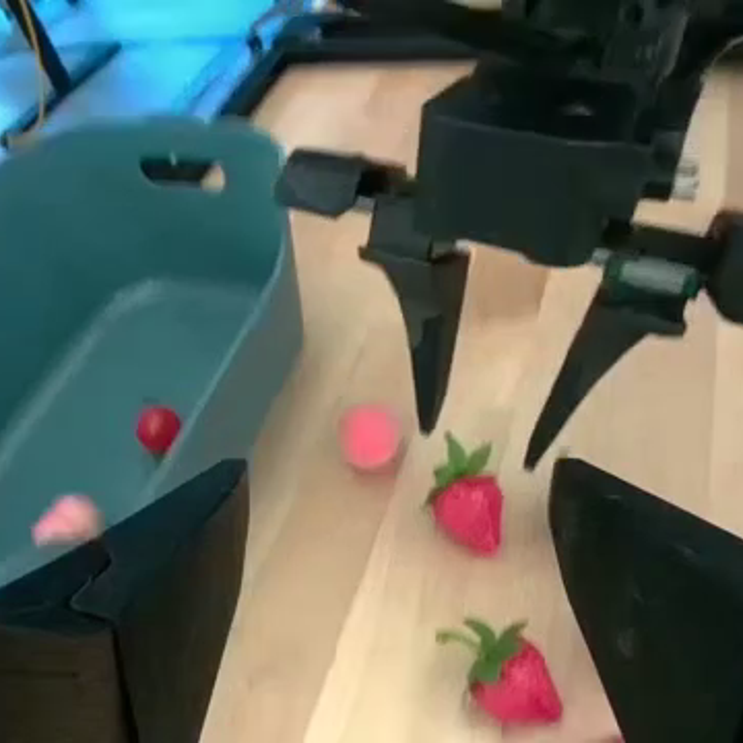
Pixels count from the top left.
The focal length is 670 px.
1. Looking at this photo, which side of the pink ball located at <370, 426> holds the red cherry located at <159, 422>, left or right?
left
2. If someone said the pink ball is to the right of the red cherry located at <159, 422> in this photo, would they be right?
yes
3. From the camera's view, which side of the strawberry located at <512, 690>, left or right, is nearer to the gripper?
left
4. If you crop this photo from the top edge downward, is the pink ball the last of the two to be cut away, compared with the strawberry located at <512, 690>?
no
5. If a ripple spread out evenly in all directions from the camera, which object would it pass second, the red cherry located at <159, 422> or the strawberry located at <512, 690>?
the red cherry
